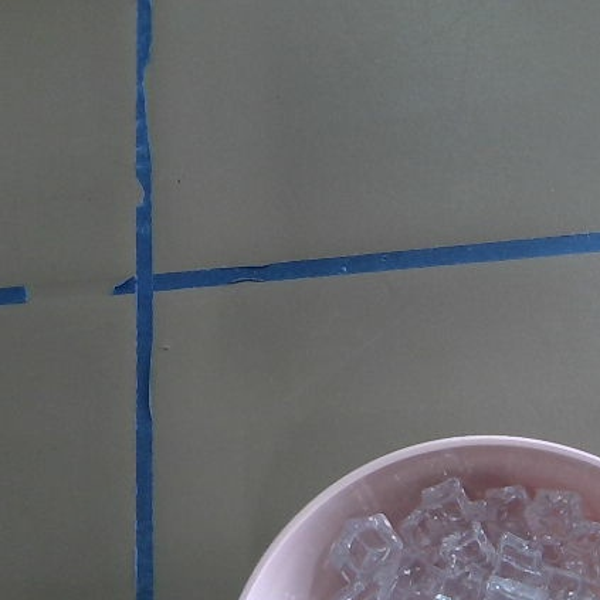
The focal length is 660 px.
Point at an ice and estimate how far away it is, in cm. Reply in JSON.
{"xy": [368, 548], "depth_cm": 29.3}
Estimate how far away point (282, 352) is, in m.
0.36
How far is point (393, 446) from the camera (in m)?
0.34
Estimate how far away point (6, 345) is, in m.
0.38
